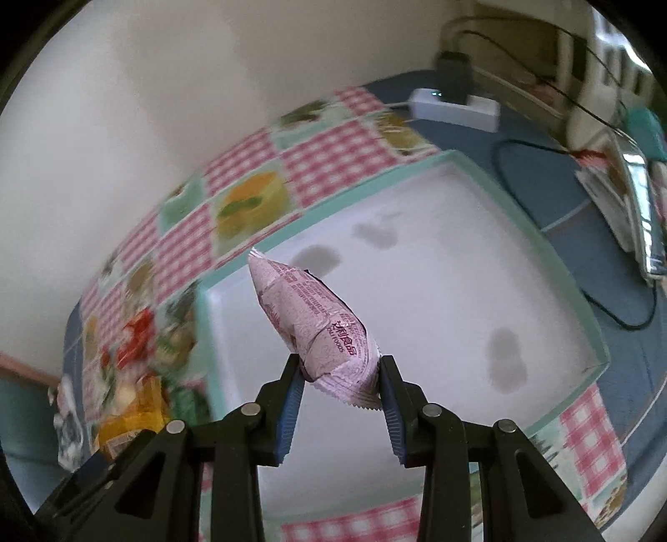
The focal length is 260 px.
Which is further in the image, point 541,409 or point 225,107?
point 225,107

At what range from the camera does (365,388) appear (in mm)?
100

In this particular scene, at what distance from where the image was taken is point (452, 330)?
175 mm

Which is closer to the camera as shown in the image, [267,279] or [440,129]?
[267,279]

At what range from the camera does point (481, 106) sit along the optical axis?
0.22 m

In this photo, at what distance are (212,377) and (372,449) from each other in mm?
146

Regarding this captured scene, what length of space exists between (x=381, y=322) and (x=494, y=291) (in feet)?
0.31

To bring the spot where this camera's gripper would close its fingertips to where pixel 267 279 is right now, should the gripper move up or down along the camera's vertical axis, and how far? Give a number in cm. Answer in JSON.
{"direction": "up", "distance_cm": 4.3}

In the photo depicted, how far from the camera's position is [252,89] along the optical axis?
0.30m

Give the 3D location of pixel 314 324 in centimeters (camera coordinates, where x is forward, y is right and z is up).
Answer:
(9.9, -0.9, -1.2)

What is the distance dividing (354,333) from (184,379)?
0.795 ft

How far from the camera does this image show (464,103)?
0.734ft

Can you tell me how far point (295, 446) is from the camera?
0.18 m

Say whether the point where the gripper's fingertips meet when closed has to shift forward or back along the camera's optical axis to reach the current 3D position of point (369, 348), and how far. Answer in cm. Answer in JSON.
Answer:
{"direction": "back", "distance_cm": 2.8}

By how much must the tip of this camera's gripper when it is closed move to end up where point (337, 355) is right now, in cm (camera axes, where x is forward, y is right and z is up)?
(-3.7, -0.1, 1.4)

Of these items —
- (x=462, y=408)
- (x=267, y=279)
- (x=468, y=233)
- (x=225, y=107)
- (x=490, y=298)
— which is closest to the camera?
(x=267, y=279)

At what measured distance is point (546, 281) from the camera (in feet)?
0.52

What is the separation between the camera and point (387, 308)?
198mm

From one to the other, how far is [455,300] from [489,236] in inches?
2.69

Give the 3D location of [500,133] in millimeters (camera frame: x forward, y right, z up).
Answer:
(229, 206, 204)

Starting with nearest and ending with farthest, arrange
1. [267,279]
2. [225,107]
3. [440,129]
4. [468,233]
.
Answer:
[267,279], [468,233], [440,129], [225,107]

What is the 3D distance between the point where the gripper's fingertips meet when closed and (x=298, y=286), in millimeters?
47

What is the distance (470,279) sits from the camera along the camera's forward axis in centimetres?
18.4

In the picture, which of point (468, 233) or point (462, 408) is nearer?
point (462, 408)

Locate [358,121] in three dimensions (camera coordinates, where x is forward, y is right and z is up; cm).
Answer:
(29.8, 2.8, 23.9)

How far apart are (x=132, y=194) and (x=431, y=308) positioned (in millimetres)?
557

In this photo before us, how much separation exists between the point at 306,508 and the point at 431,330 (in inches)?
7.05
